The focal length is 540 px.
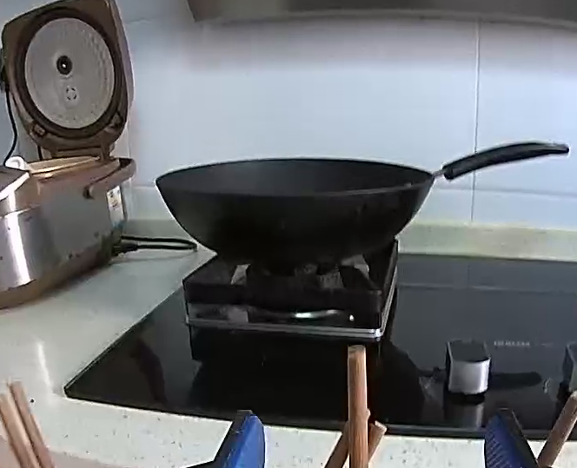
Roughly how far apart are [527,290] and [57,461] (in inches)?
22.01

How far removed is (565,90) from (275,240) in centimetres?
55.2

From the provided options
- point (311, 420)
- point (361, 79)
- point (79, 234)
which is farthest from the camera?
point (361, 79)

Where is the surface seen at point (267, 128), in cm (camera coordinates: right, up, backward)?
(-3.8, 17.6, -88.2)

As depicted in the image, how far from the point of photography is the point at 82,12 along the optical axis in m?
0.775

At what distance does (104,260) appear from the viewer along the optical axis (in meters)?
0.812

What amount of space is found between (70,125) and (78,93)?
0.062 metres

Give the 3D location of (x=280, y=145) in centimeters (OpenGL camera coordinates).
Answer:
(-1.6, 14.7, -88.3)

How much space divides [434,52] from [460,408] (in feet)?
1.923

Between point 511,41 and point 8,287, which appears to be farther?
point 511,41

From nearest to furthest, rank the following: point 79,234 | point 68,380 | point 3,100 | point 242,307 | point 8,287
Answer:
point 68,380 → point 242,307 → point 8,287 → point 79,234 → point 3,100

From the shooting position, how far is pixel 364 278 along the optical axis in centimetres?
53.6

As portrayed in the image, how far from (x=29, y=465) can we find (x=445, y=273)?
61.0 centimetres

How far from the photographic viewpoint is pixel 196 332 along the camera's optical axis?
0.552m

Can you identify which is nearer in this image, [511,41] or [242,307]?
[242,307]

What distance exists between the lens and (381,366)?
1.523 ft

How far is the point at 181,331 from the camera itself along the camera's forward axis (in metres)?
0.554

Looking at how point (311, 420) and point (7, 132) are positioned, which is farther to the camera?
point (7, 132)

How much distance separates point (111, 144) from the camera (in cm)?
87.8

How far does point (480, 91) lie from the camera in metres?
0.780

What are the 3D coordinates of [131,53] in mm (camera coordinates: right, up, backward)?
(-291, 329, -910)

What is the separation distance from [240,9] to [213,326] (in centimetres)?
48.0

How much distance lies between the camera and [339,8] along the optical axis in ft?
2.391
